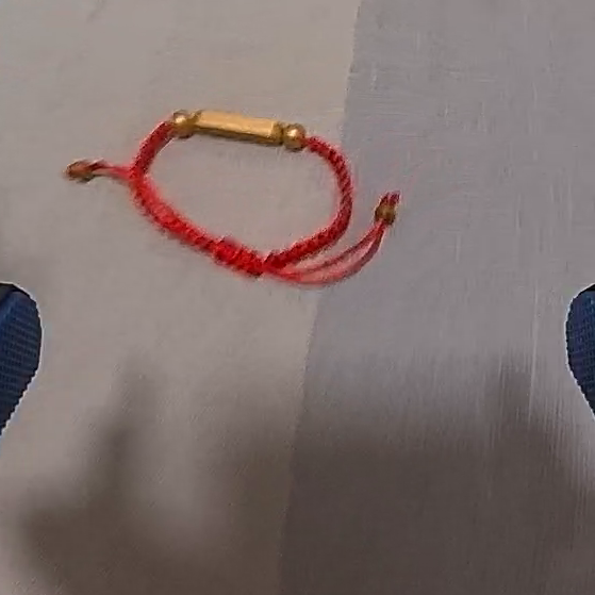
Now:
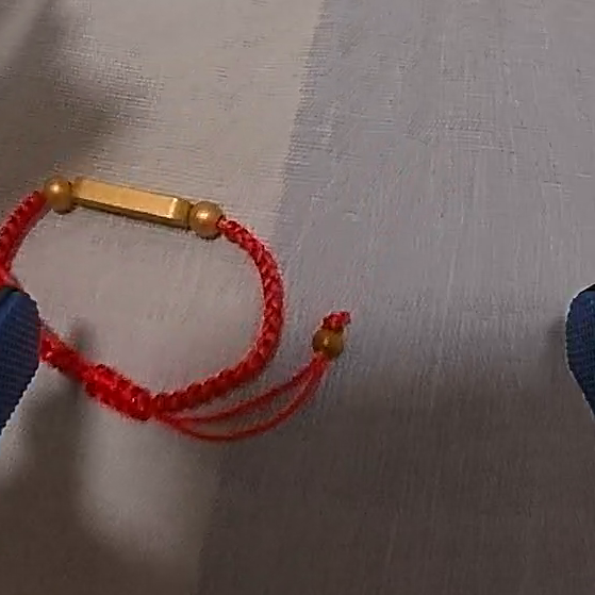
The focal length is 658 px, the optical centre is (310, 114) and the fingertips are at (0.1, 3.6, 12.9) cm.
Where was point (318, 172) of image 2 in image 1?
[369, 104]
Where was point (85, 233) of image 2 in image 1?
[204, 150]
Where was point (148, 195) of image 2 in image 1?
[251, 119]
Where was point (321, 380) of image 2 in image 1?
[382, 239]
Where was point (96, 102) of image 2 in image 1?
[199, 62]
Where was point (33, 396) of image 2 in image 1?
[170, 269]
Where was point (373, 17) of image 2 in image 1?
out of view
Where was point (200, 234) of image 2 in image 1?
[289, 147]
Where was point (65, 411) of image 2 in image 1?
[196, 277]
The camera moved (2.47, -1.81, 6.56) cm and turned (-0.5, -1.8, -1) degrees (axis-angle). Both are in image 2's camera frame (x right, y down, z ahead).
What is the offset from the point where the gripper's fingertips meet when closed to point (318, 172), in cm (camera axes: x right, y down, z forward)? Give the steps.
Match in image 1: (369, 104)
Lens distortion: small
Corrected for the turn = (369, 104) rotated by (0.5, 1.8, 1) degrees = (390, 99)
Shift in y = 99 - 172 = -73 px
Pixels from centre = 99 - 114 = -15 px
Depth = (focal length × move down - pixels from centre × move ahead) / shift = (658 × (-1.81) - (-15) × 6.56) / (-73) = (-1190.98 - (-98.4)) / (-73) = -1092.58 / (-73) = 15.0 cm
Right of the camera = (x - centre x) × depth / focal length = (318 - 310) × 15.0 / 658 = 0.2 cm
Down from the camera = (y - centre y) × depth / focal length = (172 - 114) × 15.0 / 658 = 1.3 cm
From the fingertips = (right, down, depth) - fingertips = (0.2, 1.3, 15.0) - (0.1, 3.6, 12.9) = (0.1, -2.3, 2.1) cm
Is that point where the fingertips would close? no
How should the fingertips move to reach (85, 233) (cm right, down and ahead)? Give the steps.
Match in image 1: (204, 150)
Lens distortion: too large to triangulate
Estimated depth ≈ 14.6 cm
Right of the camera ≈ -5.3 cm
Down from the camera ≈ 2.8 cm
From the fingertips = (right, down, depth) - fingertips = (-5.3, 2.8, 14.6) - (0.1, 3.6, 12.9) = (-5.4, -0.8, 1.7) cm
Is that point where the fingertips would close? no
